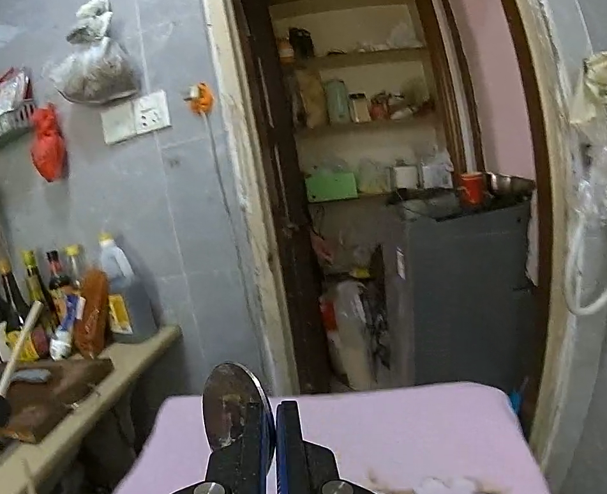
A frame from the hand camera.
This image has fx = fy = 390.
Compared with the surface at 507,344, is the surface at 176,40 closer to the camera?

Yes

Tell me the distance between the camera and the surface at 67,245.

Approx. 883 mm

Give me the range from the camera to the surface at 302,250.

Approx. 1636 mm

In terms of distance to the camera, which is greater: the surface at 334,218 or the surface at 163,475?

The surface at 334,218

